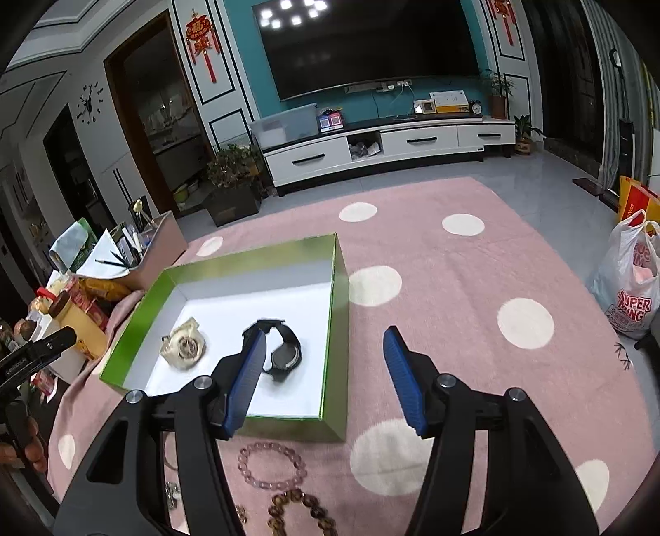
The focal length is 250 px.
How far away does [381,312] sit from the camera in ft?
0.899

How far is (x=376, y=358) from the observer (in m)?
0.232

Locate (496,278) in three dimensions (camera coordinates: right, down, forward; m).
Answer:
(0.207, 0.013, 0.261)

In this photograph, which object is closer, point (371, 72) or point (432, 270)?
point (432, 270)

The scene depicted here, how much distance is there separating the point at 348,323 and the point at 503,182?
1691mm

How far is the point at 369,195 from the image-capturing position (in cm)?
51.1

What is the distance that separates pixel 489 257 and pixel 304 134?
166.4 cm

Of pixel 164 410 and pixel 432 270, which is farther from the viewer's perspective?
pixel 432 270

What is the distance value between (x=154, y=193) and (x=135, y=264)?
7.707 feet

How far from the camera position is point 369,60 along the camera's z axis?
141.0 centimetres

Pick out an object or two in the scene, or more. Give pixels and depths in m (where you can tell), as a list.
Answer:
- pink bead bracelet [270, 466]
- TV cabinet [392, 149]: 1.635 m
- black watch [285, 351]: 0.253 m
- plastic bag [631, 280]
- cream watch [184, 344]: 0.262 m
- brown bead bracelet [301, 516]

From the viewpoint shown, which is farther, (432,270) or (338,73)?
(338,73)

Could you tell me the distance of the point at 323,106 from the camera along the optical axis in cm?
171.5

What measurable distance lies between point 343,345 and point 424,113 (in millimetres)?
2046

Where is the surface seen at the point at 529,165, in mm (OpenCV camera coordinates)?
(1671, -846, 1465)

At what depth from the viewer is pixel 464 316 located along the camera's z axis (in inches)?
9.36

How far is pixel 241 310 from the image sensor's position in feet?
1.085

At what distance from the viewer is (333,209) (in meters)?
0.499
